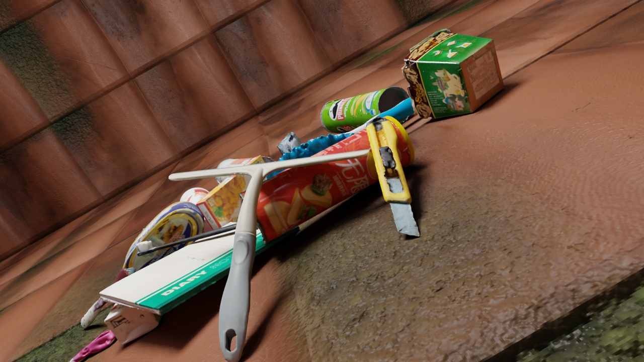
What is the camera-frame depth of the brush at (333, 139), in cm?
72.3
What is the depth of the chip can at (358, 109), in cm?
90.2
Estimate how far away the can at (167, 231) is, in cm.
69.9
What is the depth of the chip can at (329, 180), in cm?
57.0
